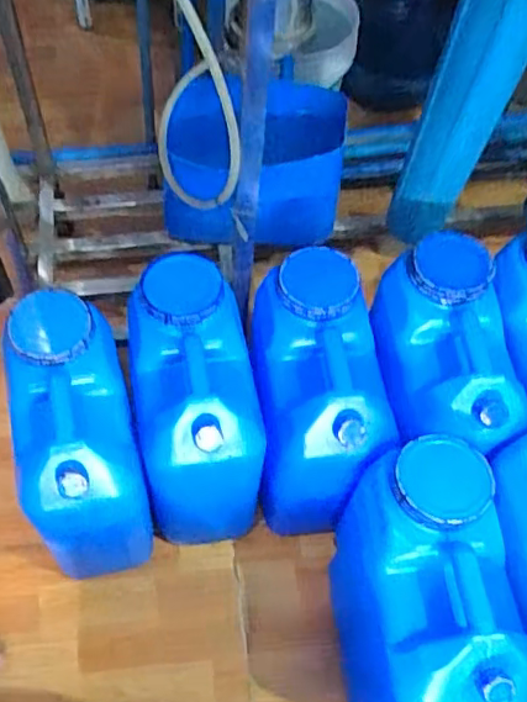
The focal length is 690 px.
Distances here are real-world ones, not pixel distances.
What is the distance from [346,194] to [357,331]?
0.837m

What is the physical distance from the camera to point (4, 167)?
135.1 centimetres

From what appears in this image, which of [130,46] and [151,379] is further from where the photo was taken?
[130,46]

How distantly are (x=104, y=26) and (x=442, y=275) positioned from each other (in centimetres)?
148.2

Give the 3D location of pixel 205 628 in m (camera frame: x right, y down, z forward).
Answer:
(-0.102, 0.489, 1.178)

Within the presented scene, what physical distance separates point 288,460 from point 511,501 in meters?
0.301

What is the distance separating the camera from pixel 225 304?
40.26 inches

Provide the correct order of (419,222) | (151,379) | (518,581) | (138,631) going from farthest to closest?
(419,222), (138,631), (151,379), (518,581)

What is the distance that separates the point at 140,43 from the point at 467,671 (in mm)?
1864

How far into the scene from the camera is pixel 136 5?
77.65 inches

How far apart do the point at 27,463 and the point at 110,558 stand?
0.964 feet

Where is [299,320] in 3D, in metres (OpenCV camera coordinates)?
(0.052, -0.044, 1.063)

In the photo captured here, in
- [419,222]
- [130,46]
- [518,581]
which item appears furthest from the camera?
[130,46]

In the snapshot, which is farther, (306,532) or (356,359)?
(306,532)

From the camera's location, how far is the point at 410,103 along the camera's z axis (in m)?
1.934

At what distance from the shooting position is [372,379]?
1073 mm

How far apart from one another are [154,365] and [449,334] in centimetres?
45.0

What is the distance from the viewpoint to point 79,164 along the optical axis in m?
1.509

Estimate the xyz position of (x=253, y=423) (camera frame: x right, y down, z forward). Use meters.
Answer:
(-0.016, 0.108, 1.006)

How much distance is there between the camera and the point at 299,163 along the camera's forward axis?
4.072 ft

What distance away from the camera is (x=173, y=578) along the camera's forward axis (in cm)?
122.0

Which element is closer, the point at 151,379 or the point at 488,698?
the point at 488,698

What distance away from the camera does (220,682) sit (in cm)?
112.7
